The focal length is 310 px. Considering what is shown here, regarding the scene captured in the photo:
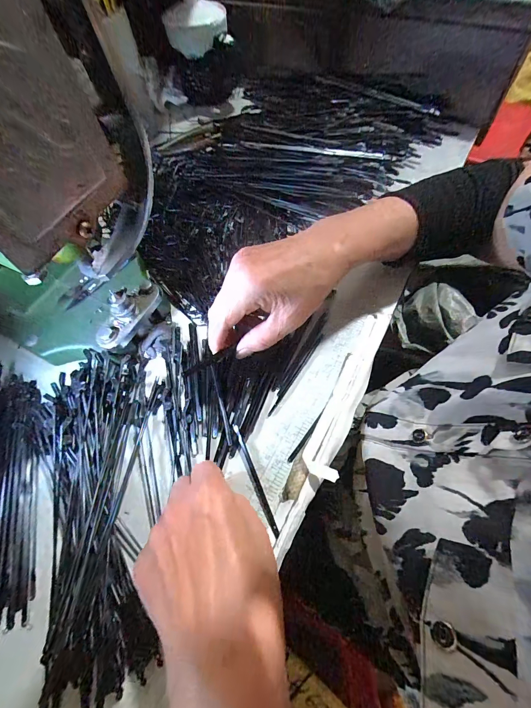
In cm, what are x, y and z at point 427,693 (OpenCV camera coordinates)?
(7.7, 16.2, 14.7)

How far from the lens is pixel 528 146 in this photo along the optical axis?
1.103 meters

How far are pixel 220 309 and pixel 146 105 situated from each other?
0.459m

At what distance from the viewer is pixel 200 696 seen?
134mm

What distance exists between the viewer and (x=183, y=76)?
1.563ft

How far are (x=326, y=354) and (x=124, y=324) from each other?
195mm

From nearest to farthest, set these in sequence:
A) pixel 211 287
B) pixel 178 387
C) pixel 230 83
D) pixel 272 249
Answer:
1. pixel 272 249
2. pixel 178 387
3. pixel 211 287
4. pixel 230 83

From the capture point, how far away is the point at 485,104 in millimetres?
449

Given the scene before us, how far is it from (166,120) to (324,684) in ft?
2.676

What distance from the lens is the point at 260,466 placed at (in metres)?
0.264

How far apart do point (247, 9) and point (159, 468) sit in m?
0.647

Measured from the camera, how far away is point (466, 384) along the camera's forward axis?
0.770 ft

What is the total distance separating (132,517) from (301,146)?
17.12 inches

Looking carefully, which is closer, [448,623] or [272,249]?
[448,623]

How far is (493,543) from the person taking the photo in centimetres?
15.8

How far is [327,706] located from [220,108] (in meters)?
0.824

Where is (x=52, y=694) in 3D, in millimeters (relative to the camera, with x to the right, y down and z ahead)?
(-123, 197, 176)

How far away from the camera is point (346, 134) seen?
40.3 cm

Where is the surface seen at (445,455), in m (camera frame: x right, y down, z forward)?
(0.128, 0.073, 0.223)

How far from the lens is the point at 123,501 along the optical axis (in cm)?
25.7

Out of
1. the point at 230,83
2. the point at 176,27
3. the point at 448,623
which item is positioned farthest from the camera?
the point at 230,83

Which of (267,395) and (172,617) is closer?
(172,617)
